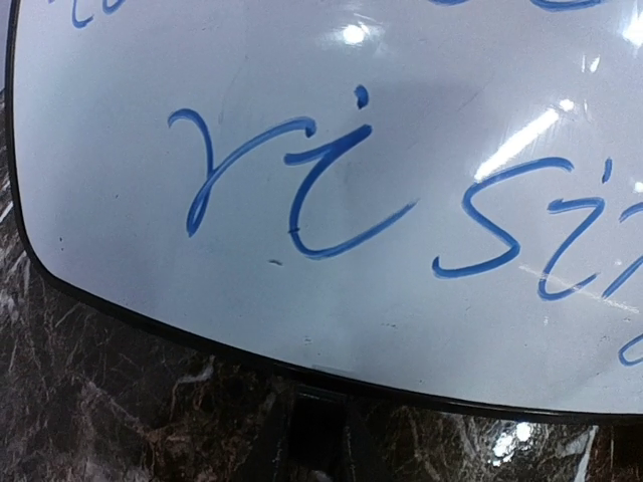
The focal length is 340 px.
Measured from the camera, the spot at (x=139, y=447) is 0.103 meters away.
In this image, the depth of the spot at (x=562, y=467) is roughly 0.094 meters.
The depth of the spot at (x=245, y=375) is 0.117 meters.
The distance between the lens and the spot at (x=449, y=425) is 0.106 meters.
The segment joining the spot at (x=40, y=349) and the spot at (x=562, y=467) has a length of 0.231 meters.
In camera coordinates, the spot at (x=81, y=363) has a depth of 0.117 meters.
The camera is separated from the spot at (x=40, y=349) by 0.118 meters.
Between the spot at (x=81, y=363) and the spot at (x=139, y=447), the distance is 0.043 meters.
